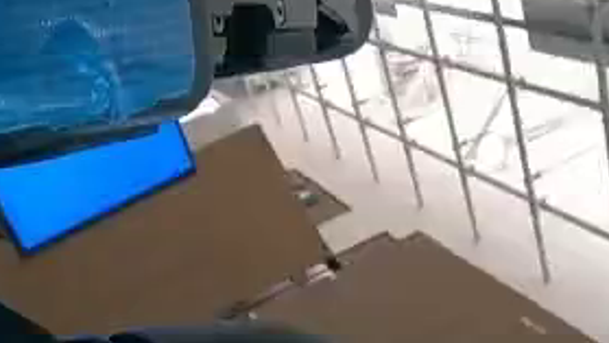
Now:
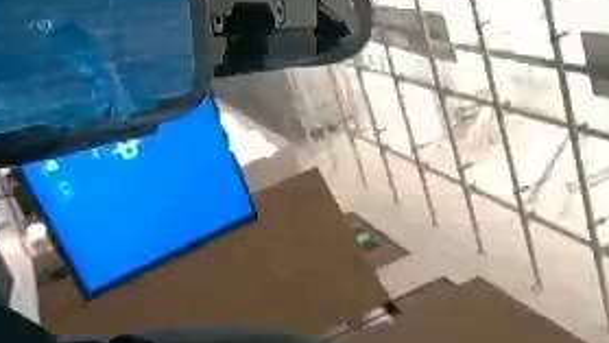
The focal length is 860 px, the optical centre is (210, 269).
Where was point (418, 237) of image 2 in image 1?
[358, 191]
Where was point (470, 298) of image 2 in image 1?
[412, 253]
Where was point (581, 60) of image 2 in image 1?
[519, 14]
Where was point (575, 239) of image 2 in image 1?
[512, 192]
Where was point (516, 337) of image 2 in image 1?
[455, 290]
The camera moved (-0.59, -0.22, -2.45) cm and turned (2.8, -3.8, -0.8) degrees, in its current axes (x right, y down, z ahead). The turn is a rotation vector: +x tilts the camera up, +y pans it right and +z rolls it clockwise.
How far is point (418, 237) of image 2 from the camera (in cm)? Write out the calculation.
In image 1: (358, 191)
Lens distortion: small
Without the rotation = (358, 191) rotated by (-2.8, 3.8, 0.8) degrees = (418, 235)
Shift in y = 235 - 237 = -2 px, too small to triangulate
Depth by eye ≈ 485.3 cm
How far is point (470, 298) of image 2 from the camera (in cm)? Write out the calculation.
In image 1: (412, 253)
Lens distortion: small
Without the rotation = (412, 253) rotated by (-2.8, 3.8, 0.8) degrees = (473, 298)
Shift in x = 473 - 470 = 3 px, too small to triangulate
Depth by eye ≈ 369.6 cm
